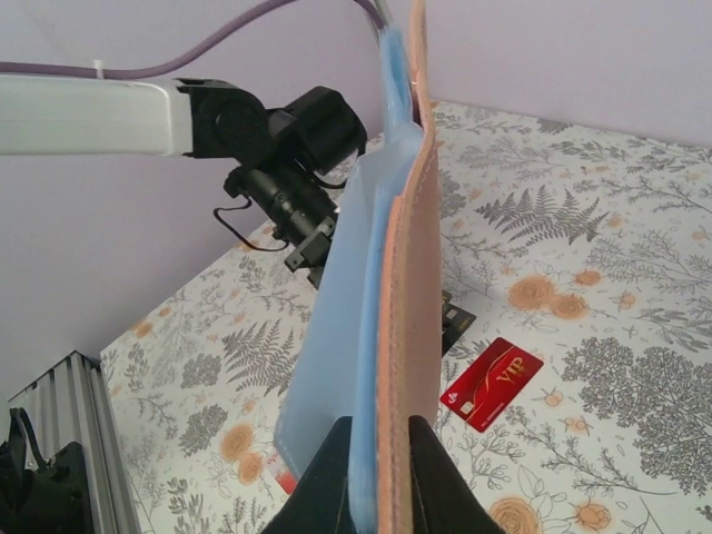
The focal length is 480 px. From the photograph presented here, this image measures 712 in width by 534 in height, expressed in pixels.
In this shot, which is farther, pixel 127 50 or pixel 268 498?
pixel 127 50

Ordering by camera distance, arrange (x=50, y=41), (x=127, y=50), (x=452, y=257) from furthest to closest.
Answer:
(x=127, y=50), (x=50, y=41), (x=452, y=257)

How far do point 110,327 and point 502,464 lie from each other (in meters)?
0.672

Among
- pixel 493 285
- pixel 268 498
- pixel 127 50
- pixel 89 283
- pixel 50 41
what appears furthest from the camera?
pixel 89 283

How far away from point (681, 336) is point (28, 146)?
52.5 centimetres

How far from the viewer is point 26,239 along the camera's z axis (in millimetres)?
686

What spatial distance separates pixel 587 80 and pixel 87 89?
1.789ft

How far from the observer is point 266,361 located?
0.573 metres

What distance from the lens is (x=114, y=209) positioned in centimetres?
72.9

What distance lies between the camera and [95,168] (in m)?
0.695

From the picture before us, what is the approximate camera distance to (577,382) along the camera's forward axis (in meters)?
0.388

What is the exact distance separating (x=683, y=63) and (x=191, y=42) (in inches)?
24.63

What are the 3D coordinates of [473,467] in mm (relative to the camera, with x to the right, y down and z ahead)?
(95, 161, 377)

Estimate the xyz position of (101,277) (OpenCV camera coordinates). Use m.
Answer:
(-0.394, 0.017, 0.757)

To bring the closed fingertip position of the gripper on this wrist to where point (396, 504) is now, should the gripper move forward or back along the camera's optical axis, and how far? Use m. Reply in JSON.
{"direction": "back", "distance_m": 0.031}

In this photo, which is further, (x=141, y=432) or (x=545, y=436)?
(x=141, y=432)

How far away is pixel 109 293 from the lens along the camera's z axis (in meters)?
0.772

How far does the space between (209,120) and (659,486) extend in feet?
1.416

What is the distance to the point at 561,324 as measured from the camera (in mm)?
432

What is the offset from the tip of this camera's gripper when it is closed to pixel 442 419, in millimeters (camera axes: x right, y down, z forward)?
(70, 101, 324)

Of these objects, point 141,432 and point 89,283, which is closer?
point 141,432

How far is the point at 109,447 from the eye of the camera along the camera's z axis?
58.8cm

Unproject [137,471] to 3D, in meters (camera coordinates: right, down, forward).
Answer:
(-0.243, 0.228, 0.538)

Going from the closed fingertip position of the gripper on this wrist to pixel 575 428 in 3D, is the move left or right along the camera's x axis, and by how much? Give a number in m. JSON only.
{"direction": "right", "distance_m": 0.166}

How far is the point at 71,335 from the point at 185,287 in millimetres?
190

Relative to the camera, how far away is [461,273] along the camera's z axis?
1.751ft

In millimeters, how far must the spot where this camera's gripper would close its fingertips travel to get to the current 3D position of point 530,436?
326
